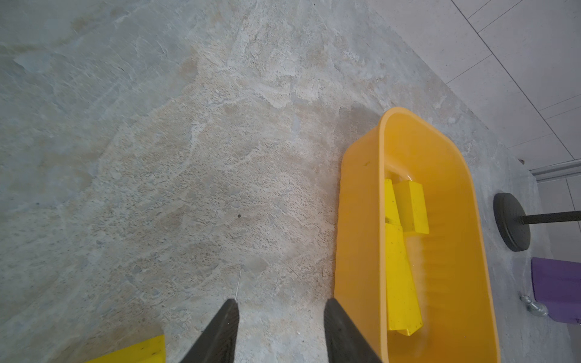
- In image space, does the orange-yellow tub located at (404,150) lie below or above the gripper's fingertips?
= above
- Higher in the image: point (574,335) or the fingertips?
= the fingertips
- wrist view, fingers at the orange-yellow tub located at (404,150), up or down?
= up
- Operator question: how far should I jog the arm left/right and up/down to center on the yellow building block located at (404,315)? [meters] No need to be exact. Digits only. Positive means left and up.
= -0.12, -0.11
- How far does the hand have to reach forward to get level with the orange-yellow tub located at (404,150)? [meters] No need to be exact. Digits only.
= 0.18
